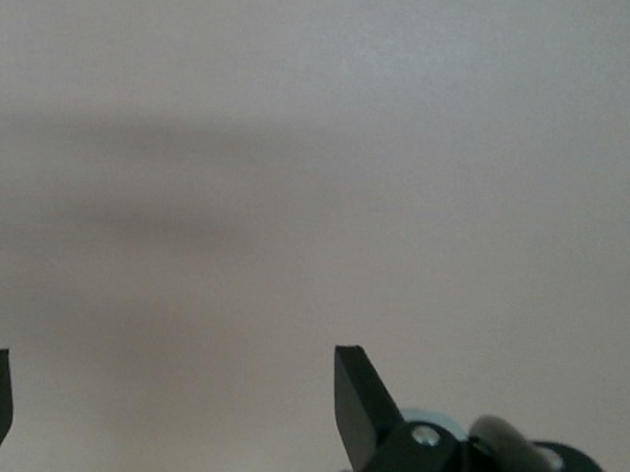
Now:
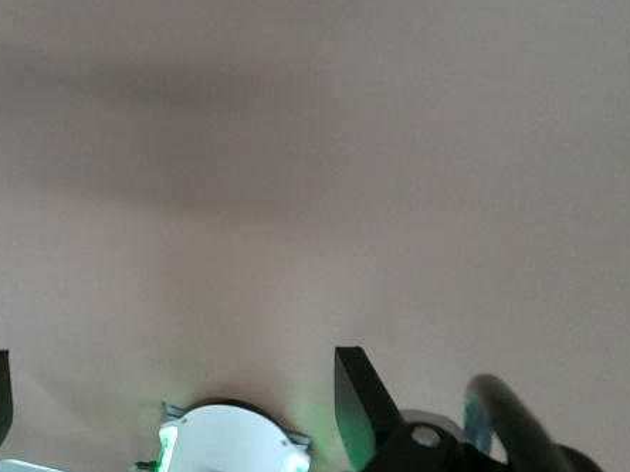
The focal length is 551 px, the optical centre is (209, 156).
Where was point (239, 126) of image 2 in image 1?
[188, 299]
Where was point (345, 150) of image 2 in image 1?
[279, 323]
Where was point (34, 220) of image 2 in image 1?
out of view
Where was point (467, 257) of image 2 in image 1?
hidden
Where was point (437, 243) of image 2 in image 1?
hidden
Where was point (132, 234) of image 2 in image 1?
[84, 402]
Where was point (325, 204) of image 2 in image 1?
[263, 373]
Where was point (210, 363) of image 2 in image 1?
out of view
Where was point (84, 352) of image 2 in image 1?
out of view
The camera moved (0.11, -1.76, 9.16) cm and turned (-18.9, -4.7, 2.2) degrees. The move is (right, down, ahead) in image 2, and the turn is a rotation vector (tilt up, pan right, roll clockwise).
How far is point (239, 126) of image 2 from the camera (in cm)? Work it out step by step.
Same point in image 1: (188, 299)
Lens distortion: small
Corrected for the turn = (188, 299) rotated by (18.9, 4.7, -2.2) degrees = (235, 114)
Parallax in y = 114 - 126 = -12 px
Pixels from centre = 114 - 156 = -42 px
Depth = (focal length · move down - pixels from centre · move ahead) / parallax = (551 · (-1.76) - (-42) · 9.16) / (-12) = (-969.76 - (-384.72)) / (-12) = -585.04 / (-12) = 48.8 cm
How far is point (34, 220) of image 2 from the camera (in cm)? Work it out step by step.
Same point in image 1: out of view, so can't triangulate
Depth ≈ 60.0 cm
